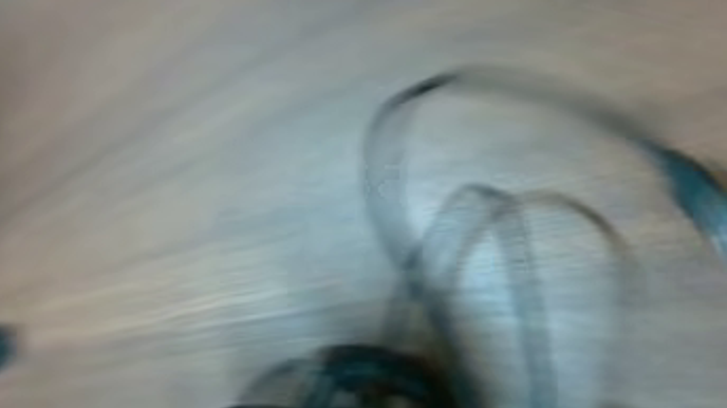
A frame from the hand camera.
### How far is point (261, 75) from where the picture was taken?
I'd say 42.1 centimetres.

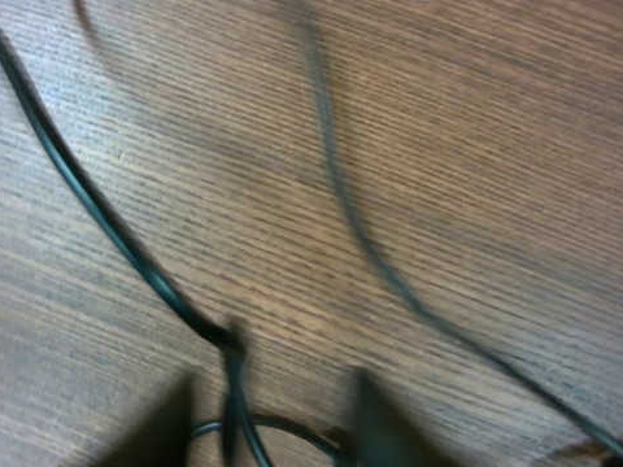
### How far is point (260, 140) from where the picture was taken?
I'd say 14.3 centimetres.

